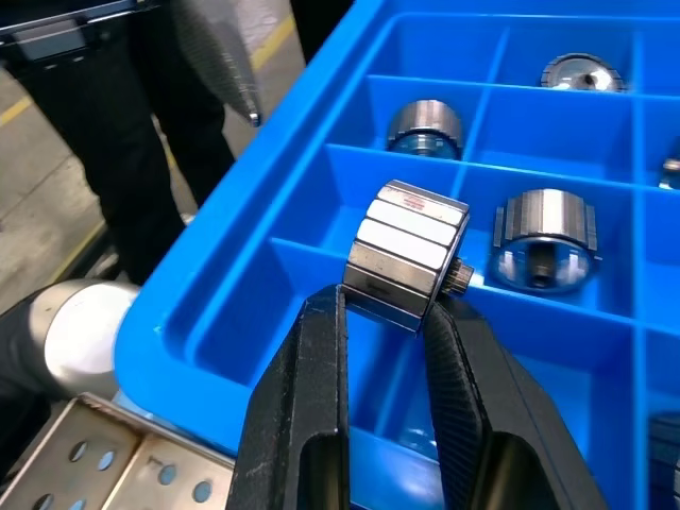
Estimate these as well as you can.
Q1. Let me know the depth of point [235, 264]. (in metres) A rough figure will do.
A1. 0.13 m

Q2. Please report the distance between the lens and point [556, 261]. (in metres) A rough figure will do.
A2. 0.14 m

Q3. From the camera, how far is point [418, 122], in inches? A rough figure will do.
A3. 6 in

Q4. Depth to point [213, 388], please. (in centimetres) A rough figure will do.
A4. 10 cm

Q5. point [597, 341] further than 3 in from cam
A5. yes

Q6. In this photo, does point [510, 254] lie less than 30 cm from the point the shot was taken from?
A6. yes

